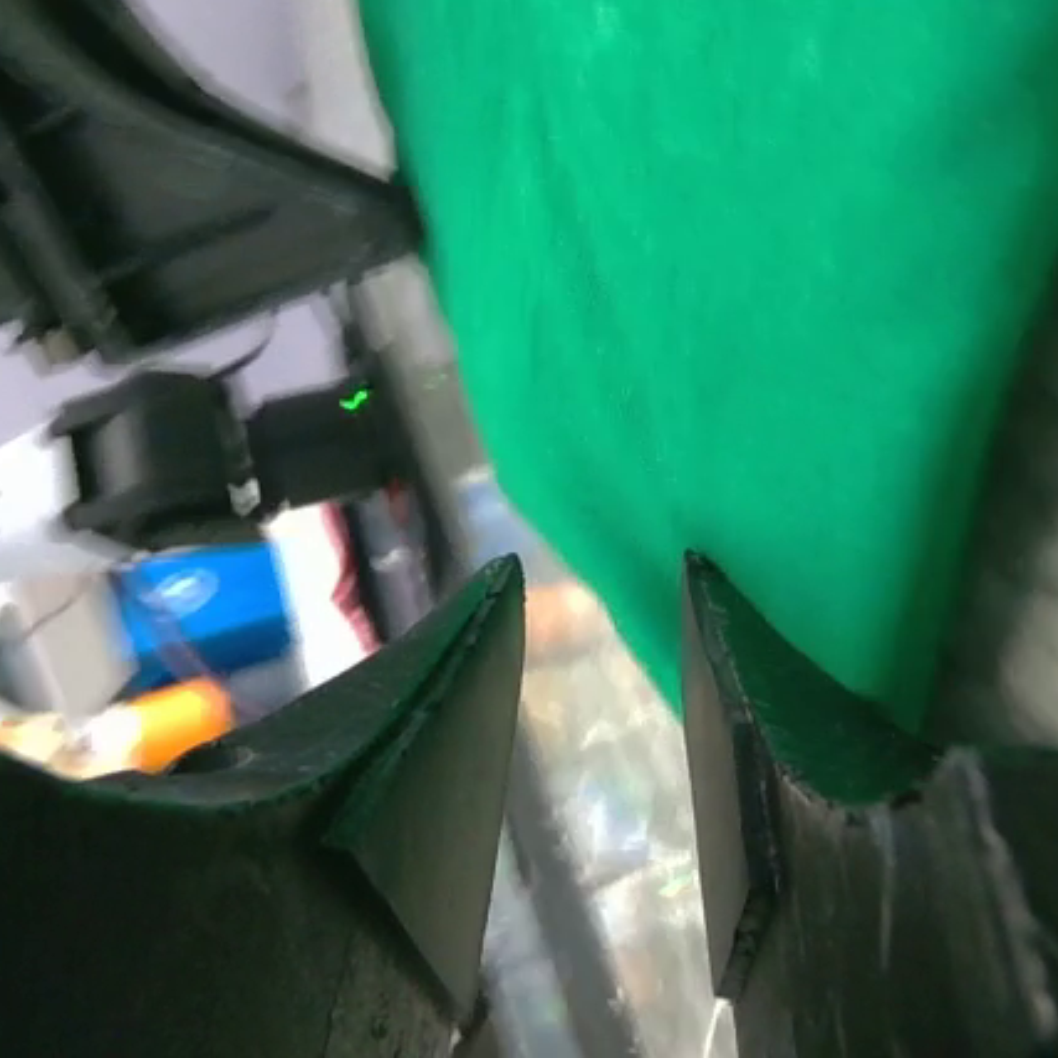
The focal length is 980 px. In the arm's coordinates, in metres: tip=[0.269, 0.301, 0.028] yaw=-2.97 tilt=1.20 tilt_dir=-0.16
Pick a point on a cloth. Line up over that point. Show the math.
Cloth: pixel (747, 135)
Spot straight below the gripper: (661, 563)
Error right in the picture ≈ 0.018 m
Error up in the picture ≈ 0.071 m
Picture right, in the arm's axes = (cos(yaw), sin(yaw)) = (cos(-2.97), sin(-2.97)) = (-0.985, -0.171)
Picture up, in the arm's axes = (-sin(yaw), cos(yaw)) = (0.171, -0.985)
Move = error right × picture right + error up × picture up = 0.018 × (-0.985, -0.171) + 0.071 × (0.171, -0.985) = (-0.006, -0.073) m
New position = tip + move = (0.269, 0.301) + (-0.006, -0.073) = (0.263, 0.228) m
Length of the move = √((-0.006)² + (-0.073)²) = 0.073 m
Lined up already (within 0.02 m)? 0.073 ≥ 0.02, so no
